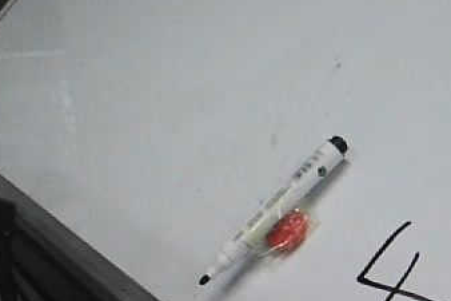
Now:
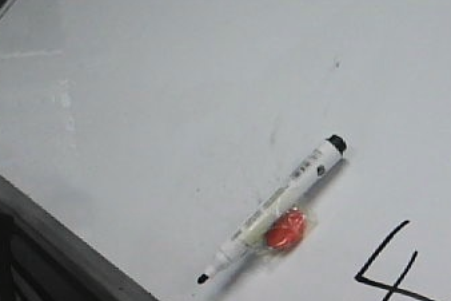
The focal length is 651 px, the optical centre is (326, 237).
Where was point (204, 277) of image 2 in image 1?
[206, 278]
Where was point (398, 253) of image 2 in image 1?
[399, 254]
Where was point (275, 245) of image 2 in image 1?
[277, 246]
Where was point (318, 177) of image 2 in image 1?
[319, 178]
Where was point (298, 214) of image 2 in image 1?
[300, 215]
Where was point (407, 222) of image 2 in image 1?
[409, 223]
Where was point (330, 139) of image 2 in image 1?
[331, 140]
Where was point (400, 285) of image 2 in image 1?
[402, 286]
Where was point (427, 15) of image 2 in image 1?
[429, 16]
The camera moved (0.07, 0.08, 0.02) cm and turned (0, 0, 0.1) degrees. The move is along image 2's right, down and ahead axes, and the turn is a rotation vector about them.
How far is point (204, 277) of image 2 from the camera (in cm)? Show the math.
In image 1: (206, 278)
Lens distortion: small
With the camera's turn undone = (206, 278) rotated by (0, 0, -0.1) degrees = (206, 278)
Disparity in x = 206 - 204 = 2 px, too small to triangulate
Depth by eye ≈ 45.3 cm
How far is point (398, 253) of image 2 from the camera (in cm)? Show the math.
In image 1: (399, 254)
Lens distortion: small
With the camera's turn undone = (399, 254) rotated by (0, 0, -0.1) degrees = (399, 254)
Disparity in x = 399 - 398 = 1 px, too small to triangulate
Depth by eye ≈ 38.2 cm
